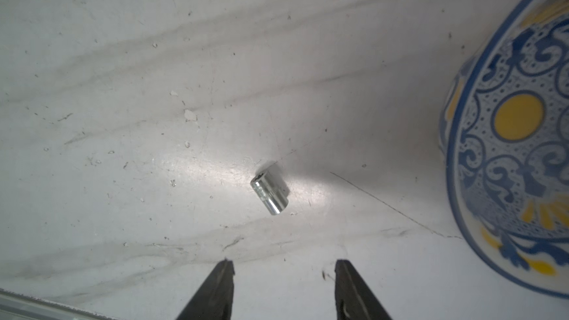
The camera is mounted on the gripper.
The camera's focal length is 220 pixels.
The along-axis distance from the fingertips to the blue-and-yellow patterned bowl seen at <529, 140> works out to 45mm.
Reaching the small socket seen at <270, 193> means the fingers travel 10mm to the left, 2mm up and 50mm forward.
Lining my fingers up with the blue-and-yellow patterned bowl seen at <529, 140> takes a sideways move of 129mm to the right.
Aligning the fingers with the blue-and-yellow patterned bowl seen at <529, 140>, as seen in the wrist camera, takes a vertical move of 39mm up.
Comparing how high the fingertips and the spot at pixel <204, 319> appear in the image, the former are higher.
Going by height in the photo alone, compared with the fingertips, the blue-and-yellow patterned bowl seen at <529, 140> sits higher.
